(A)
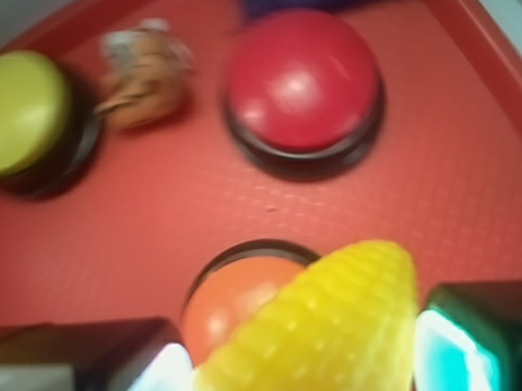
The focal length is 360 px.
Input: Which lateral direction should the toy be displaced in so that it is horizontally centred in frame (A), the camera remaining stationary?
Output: Right.
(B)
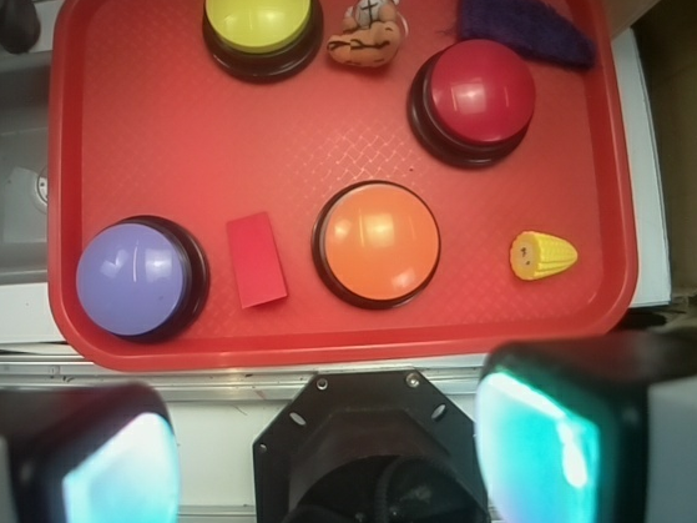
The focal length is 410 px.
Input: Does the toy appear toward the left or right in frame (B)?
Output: Right.
